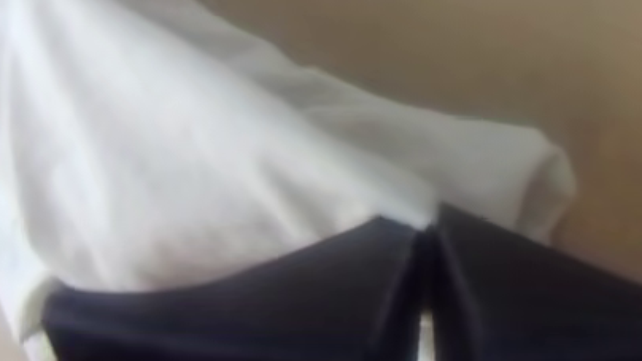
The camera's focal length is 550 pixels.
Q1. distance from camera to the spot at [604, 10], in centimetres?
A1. About 18 centimetres.

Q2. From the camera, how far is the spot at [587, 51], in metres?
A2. About 0.18 metres.

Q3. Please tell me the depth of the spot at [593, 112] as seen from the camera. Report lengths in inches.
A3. About 7 inches.

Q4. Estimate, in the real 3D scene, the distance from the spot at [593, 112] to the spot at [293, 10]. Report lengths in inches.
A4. About 5 inches.

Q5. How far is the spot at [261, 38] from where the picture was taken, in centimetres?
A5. About 21 centimetres.

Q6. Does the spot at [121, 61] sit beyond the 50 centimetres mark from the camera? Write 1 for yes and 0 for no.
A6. 0

